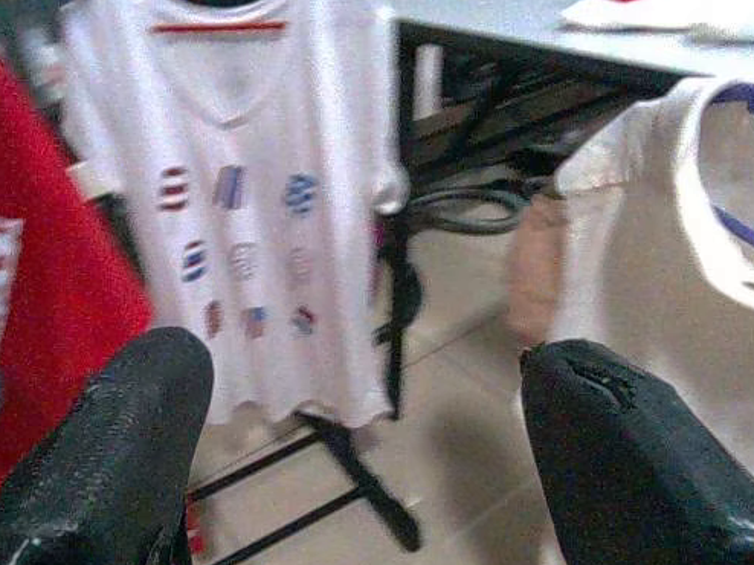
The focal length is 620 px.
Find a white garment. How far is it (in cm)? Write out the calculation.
Location: (246, 147)
Endpoints: (129, 198), (405, 185)
Apparent size = √((405 - 129)² + (198 - 185)²) = 276 px
True size ≈ 33.1 cm
Depth = focal length · true size / apparent size = 620 · 33.1 / 276 = 74.4 cm
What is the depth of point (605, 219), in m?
0.400
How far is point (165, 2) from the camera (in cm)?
62.6
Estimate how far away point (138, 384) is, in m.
0.079
